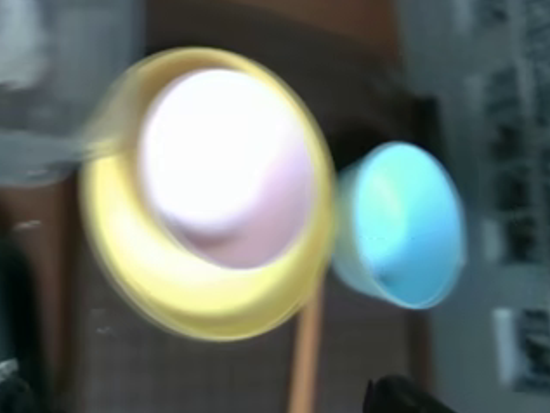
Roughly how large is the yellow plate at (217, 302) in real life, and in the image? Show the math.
Physical span ~ 18.4 cm
Edges: (208, 49), (208, 339)
Span in pixels = 339 - 49 = 290 px
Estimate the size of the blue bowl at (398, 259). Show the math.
Physical span ~ 12.1 cm
Edges: (395, 303), (408, 144)
Span in pixels = sqrt((408 - 395)**2 + (303 - 144)**2) = 160 px
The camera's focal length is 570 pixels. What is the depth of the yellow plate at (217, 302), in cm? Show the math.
Distance = focal length * physical span / span in pixels = 570 * 18.4 / 290 = 36.2 cm
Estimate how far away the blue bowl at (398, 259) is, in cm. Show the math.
Distance = focal length * physical span / span in pixels = 570 * 12.1 / 160 = 43.1 cm
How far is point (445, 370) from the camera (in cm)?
46.6
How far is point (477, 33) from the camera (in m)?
0.452
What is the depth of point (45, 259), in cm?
31.3
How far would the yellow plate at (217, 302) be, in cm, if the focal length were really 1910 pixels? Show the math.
Distance = focal length * physical span / span in pixels = 1910 * 18.4 / 290 = 121.2 cm
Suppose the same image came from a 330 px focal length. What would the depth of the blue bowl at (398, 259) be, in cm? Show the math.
Distance = focal length * physical span / span in pixels = 330 * 12.1 / 160 = 25.0 cm
